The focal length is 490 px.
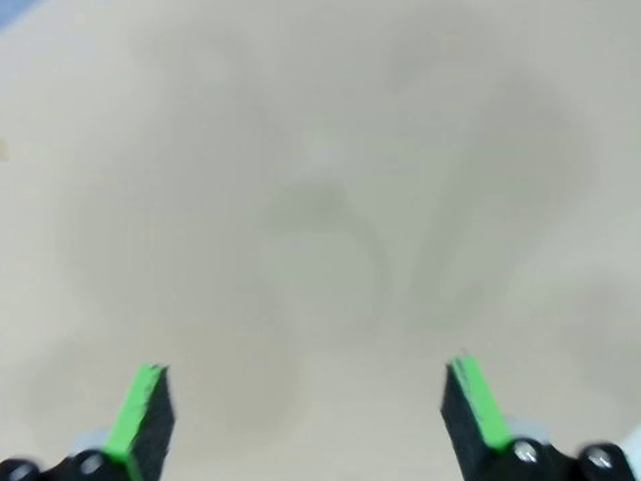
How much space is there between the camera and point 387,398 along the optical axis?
0.34 metres

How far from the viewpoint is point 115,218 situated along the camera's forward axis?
328 mm

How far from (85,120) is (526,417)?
40.9 cm

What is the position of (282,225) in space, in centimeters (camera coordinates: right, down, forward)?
(-2.6, -1.0, 33.7)

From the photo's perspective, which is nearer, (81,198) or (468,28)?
(81,198)

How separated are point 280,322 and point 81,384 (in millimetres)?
155

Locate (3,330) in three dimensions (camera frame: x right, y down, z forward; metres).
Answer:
(-0.242, 0.070, 0.316)

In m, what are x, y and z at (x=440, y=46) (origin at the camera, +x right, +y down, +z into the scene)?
(0.094, -0.150, 0.352)

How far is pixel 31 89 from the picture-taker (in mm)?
327

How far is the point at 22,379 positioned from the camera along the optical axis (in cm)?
31.5

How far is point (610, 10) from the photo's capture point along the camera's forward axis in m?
0.37

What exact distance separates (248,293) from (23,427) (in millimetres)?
212

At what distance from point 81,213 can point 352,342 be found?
0.709 feet

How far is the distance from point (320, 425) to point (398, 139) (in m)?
0.21

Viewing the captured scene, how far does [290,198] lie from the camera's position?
1.111 ft

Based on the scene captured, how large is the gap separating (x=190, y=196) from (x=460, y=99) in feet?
0.70

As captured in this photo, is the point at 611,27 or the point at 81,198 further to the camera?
the point at 611,27

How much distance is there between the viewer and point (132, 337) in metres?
0.33

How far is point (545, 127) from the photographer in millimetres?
357

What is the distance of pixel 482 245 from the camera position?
0.35 metres

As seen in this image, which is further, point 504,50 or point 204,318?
point 504,50
